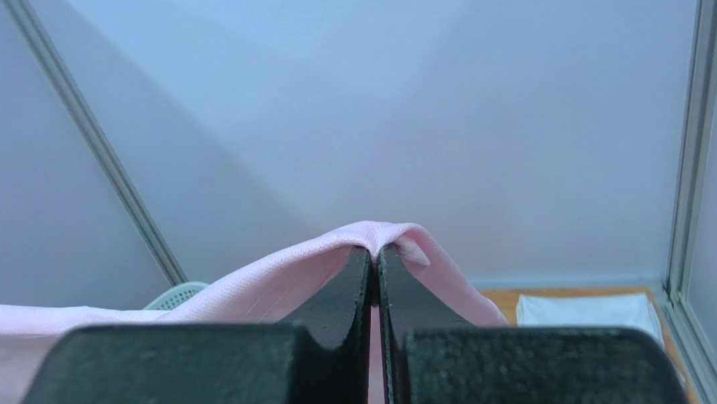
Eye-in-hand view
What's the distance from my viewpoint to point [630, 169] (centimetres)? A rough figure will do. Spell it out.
seventy-four centimetres
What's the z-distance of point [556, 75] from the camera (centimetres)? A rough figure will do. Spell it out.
sixty-nine centimetres
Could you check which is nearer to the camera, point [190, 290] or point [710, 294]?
point [710, 294]
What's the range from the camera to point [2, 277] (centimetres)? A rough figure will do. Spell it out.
eighty-three centimetres
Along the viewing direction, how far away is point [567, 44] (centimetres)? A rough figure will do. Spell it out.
sixty-six centimetres
